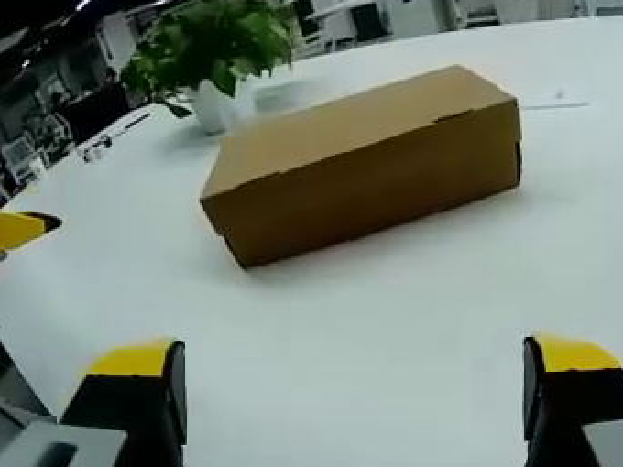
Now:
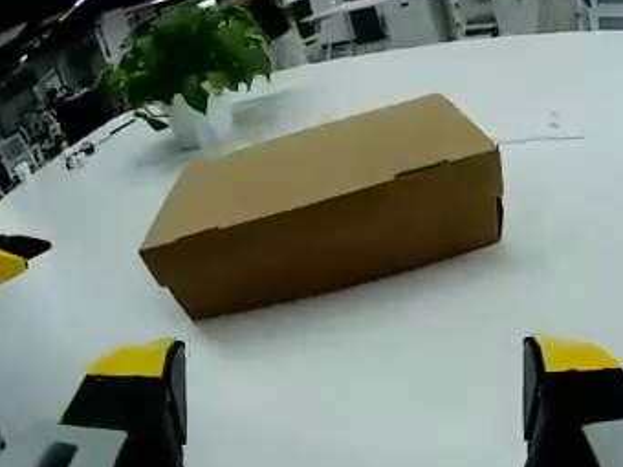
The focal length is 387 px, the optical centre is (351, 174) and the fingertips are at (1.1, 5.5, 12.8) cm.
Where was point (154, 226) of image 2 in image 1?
[212, 177]
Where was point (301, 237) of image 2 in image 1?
[349, 179]
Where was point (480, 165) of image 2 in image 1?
[501, 113]
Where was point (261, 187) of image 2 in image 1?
[311, 141]
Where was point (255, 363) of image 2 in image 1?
[298, 303]
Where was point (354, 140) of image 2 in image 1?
[385, 102]
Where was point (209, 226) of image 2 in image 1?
[269, 172]
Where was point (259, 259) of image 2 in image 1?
[311, 202]
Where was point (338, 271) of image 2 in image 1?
[372, 217]
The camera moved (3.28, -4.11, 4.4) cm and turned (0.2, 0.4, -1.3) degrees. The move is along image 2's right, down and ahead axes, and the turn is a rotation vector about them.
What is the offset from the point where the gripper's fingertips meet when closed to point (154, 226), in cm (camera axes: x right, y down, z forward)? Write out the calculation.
Match in image 1: (212, 177)
Lens distortion: too large to triangulate
Depth ~ 30.8 cm
Right of the camera ~ -17.4 cm
Down from the camera ~ 4.6 cm
Offset = (right, down, depth) - fingertips = (-17.4, 4.6, 30.8) - (1.1, 5.5, 12.8) = (-18.5, -0.9, 18.0) cm
Between the fingers? no
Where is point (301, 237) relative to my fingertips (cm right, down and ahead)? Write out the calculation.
Match in image 1: (349, 179)
Lens distortion: small
With the camera's turn undone = (349, 179) rotated by (-0.2, -0.4, 1.3) degrees = (346, 180)
Parallax in y = 180 - 237 = -57 px
Pixels from centre = 180 - 174 = 6 px
Depth = (focal length * move down - pixels from centre * move ahead) / parallax = (387 * (-4.11) - 6 * 4.4) / (-57) = (-1590.57 - 26.4) / (-57) = -1616.97 / (-57) = 28.4 cm
Right of the camera = (x - centre x) * depth / focal length = (301 - 351) * 28.4 / 387 = -3.7 cm
Down from the camera = (y - centre y) * depth / focal length = (237 - 174) * 28.4 / 387 = 4.6 cm
Offset = (right, down, depth) - fingertips = (-3.7, 4.6, 28.4) - (1.1, 5.5, 12.8) = (-4.8, -0.9, 15.6) cm
Between the fingers? no
